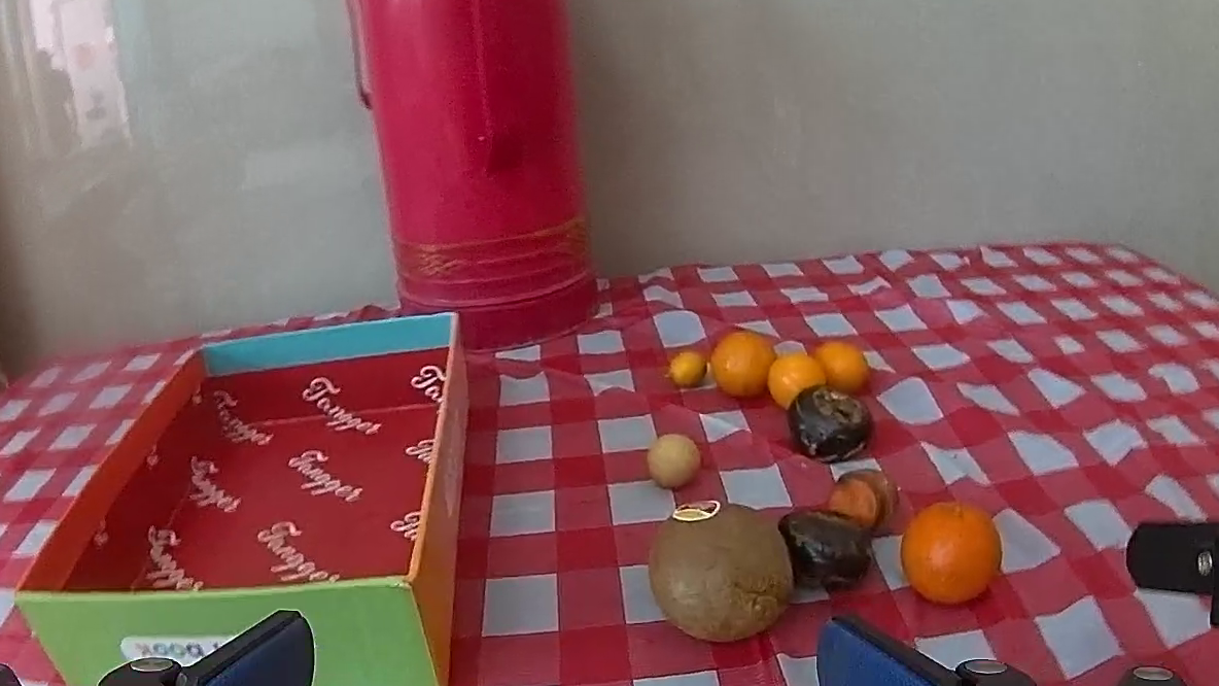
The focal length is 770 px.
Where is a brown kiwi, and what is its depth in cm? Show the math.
Position in the image: (720, 566)
Opposite edges: (649, 572), (792, 572)
Apparent span = 792 − 649 = 143 px
Real span ≈ 5.2 cm
Depth = focal length × real span / apparent span = 770 × 5.2 / 143 = 28.0 cm
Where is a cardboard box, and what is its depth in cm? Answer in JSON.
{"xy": [290, 472], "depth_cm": 40.4}
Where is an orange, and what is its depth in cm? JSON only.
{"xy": [948, 547], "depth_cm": 26.1}
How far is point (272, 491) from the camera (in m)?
0.386
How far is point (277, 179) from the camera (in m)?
0.601
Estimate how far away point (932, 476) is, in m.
0.344
